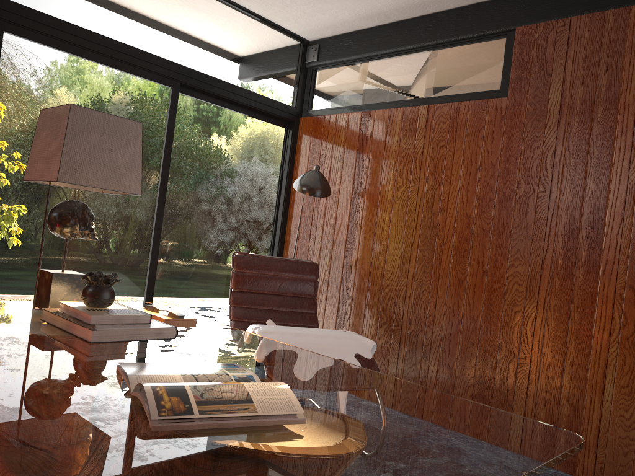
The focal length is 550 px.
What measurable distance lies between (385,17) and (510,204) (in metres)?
1.58

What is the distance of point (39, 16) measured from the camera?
2.88 meters

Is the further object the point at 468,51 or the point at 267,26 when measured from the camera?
the point at 267,26

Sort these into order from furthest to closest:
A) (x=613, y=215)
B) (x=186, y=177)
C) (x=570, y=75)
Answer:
(x=186, y=177) → (x=570, y=75) → (x=613, y=215)

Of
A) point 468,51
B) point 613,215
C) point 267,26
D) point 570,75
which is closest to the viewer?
point 613,215

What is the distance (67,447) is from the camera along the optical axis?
0.84m

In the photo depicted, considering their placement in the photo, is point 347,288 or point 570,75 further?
point 347,288

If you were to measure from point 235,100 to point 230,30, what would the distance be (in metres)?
0.47

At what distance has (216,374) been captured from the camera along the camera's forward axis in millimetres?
1282

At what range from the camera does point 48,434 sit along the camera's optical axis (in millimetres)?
875

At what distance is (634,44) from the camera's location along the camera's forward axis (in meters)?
2.74

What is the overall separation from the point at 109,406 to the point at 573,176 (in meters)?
2.60

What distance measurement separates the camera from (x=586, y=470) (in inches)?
106

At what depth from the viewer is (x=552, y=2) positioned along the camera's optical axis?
304 cm

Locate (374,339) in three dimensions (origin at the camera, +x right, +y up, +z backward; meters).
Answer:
(0.38, -0.67, -3.64)

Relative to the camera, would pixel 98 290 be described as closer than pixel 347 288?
Yes

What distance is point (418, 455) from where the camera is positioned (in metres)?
0.98

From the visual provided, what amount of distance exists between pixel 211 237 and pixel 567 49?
8.19ft

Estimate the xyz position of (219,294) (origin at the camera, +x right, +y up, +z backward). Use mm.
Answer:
(-704, -405, -3965)

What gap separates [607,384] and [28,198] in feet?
10.2

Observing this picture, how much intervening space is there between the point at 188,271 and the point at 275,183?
3.25ft

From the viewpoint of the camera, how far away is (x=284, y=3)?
3.70m

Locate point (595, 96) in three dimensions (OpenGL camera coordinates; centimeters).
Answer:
(144, 73, -284)
